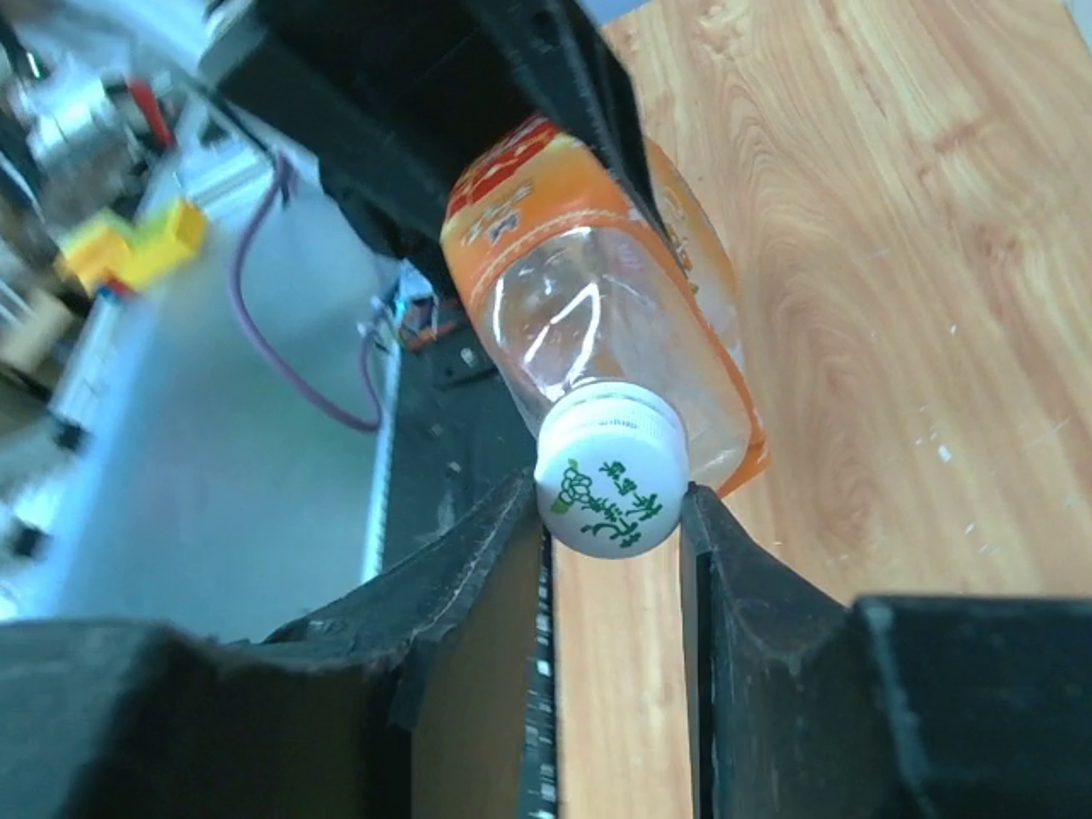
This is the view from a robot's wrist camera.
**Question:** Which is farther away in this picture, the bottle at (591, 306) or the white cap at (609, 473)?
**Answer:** The bottle is further away.

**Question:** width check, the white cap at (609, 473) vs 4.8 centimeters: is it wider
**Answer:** Nope

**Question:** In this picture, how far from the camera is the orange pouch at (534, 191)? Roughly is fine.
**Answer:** Approximately 18 centimeters.

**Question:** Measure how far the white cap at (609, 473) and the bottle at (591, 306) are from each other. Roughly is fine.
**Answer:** 4 centimeters

